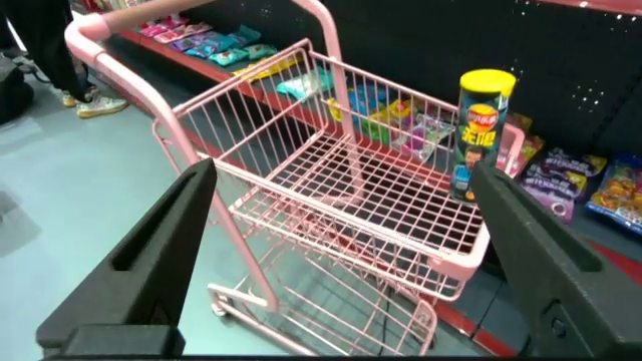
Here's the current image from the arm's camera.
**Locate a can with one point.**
column 483, row 130

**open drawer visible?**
nope

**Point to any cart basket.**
column 440, row 263

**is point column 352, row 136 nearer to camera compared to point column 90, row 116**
yep

